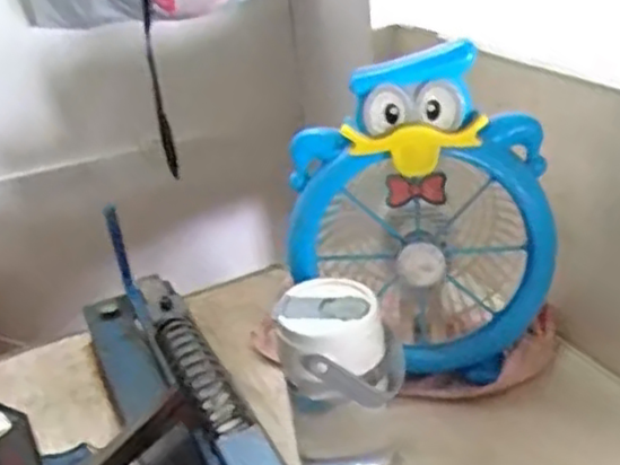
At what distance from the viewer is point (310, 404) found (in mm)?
610

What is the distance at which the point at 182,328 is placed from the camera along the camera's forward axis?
575 mm

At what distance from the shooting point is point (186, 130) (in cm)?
117.4

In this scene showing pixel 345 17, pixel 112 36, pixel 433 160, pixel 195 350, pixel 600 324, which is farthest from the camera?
pixel 345 17

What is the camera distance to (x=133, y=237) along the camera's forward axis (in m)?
1.236

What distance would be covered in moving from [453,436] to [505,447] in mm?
44

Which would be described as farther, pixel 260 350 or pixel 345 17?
pixel 345 17

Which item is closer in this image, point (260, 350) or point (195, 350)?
point (195, 350)

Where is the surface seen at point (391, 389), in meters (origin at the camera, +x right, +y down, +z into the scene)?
(0.062, 0.120, 0.603)

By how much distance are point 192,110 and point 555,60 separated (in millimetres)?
603

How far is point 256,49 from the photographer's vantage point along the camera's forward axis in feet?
3.773

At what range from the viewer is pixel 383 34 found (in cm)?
90.5

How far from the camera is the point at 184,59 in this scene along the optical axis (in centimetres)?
108.1

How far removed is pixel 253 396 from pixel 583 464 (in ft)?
0.981

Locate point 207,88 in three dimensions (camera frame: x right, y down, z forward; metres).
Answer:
(-0.150, -0.210, 1.145)

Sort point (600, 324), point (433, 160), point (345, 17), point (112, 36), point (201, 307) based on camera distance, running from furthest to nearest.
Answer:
point (345, 17), point (112, 36), point (201, 307), point (600, 324), point (433, 160)

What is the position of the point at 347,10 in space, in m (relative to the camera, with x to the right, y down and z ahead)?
(0.055, -0.331, 1.176)

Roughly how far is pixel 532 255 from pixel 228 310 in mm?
376

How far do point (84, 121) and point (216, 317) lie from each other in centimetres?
41.0

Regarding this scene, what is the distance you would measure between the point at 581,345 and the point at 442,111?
0.900ft

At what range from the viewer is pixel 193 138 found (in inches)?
46.84

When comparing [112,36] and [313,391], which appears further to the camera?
[112,36]

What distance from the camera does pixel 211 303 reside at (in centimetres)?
92.7
